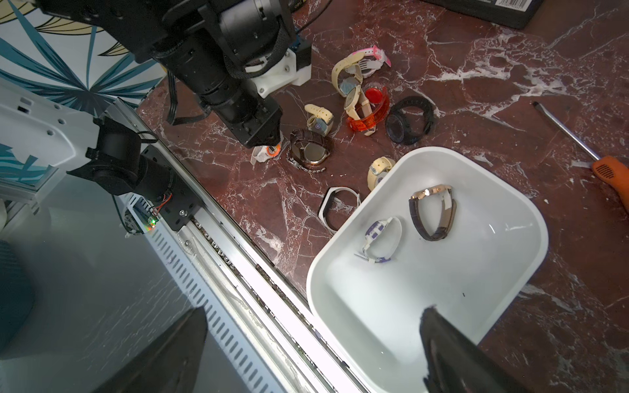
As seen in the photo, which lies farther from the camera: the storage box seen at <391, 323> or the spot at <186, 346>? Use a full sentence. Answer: Of the two, the storage box seen at <391, 323> and the spot at <186, 346>, the farther is the storage box seen at <391, 323>.
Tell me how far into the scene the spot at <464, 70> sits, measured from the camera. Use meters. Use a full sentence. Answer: The camera is separated from the spot at <464, 70> by 0.356 m.
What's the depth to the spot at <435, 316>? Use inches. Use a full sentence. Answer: The spot at <435, 316> has a depth from the camera of 3.4 in.
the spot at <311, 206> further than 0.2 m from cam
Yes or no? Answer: yes
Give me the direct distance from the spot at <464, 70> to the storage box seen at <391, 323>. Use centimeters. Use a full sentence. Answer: The spot at <464, 70> and the storage box seen at <391, 323> sit about 37.7 cm from each other.
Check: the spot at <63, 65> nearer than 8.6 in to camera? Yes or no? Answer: no
